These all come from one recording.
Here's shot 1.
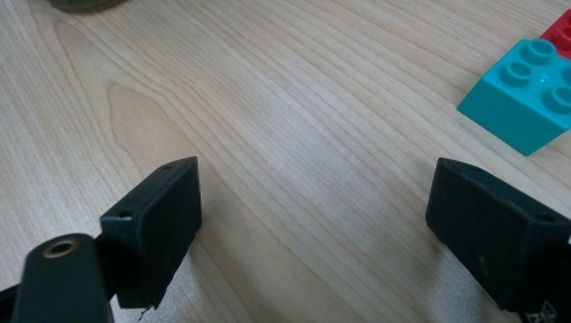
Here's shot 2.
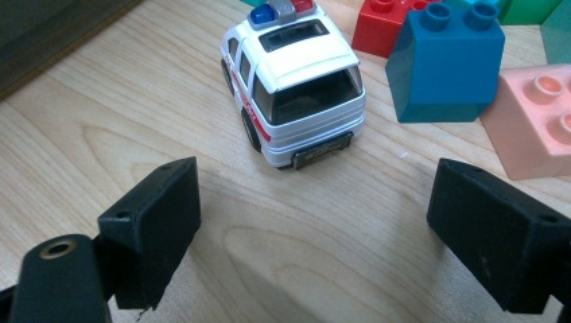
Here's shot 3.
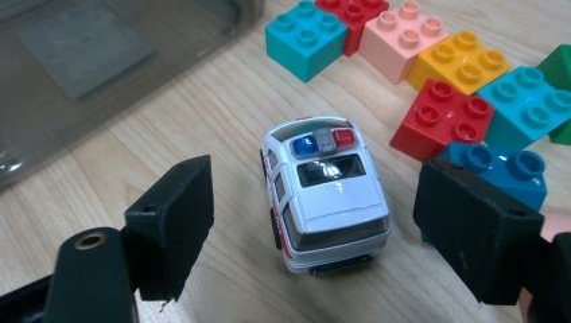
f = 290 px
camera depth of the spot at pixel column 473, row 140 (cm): 12
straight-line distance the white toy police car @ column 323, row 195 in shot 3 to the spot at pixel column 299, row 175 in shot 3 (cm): 1
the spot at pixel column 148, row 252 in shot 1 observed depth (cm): 6
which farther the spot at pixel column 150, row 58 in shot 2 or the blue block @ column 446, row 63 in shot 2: spot at pixel column 150, row 58 in shot 2
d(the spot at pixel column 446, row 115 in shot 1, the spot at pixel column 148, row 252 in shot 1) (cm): 12
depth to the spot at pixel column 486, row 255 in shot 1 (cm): 7
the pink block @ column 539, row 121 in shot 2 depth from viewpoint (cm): 10
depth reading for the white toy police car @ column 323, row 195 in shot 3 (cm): 9
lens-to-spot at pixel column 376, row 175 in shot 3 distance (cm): 9
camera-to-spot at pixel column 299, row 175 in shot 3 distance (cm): 9
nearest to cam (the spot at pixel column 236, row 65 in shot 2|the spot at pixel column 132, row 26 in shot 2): spot at pixel column 236, row 65 in shot 2
